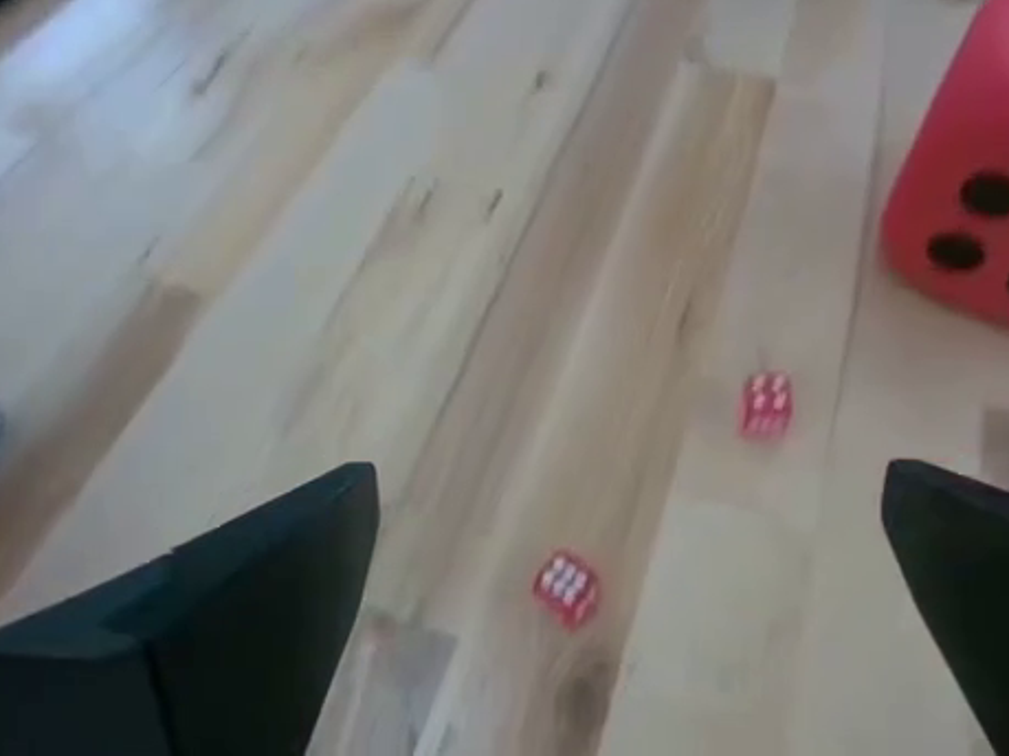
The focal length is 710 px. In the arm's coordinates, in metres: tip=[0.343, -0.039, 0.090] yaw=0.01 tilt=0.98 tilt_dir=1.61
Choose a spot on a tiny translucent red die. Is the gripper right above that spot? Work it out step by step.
Tiny translucent red die: at (563, 587)
Spot straight below the gripper: (632, 656)
Gap right in the picture: about -0.018 m
Gap up in the picture: about 0.015 m
Picture right, in the arm's axes = (cos(yaw), sin(yaw)) = (cos(0.01), sin(0.01)) = (1.000, 0.010)
Picture up, in the arm's axes = (-sin(yaw), cos(yaw)) = (-0.010, 1.000)
Move = gap right * picture right + gap up * picture up = -0.018 * (1.000, 0.010) + 0.015 * (-0.010, 1.000) = (-0.018, 0.015) m
New position = tip + move = (0.343, -0.039) + (-0.018, 0.015) = (0.325, -0.024) m
Distance to move = sqrt((-0.018)^2 + 0.015^2) = 0.023 m
Lined up (within 0.02 m)? 0.023 >= 0.02, so no
